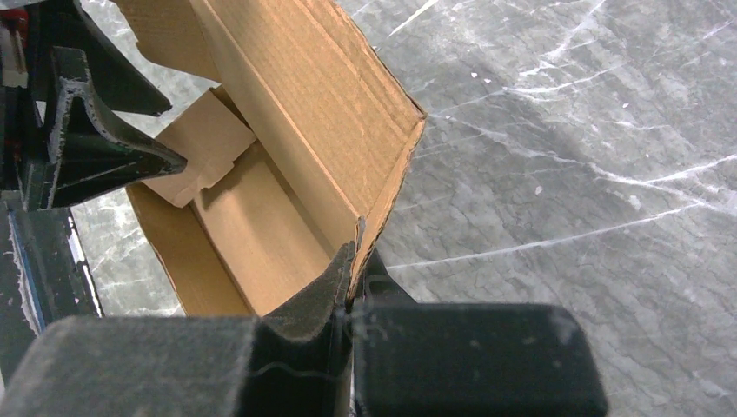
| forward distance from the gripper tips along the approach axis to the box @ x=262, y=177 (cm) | 12.6 |
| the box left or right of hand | left |
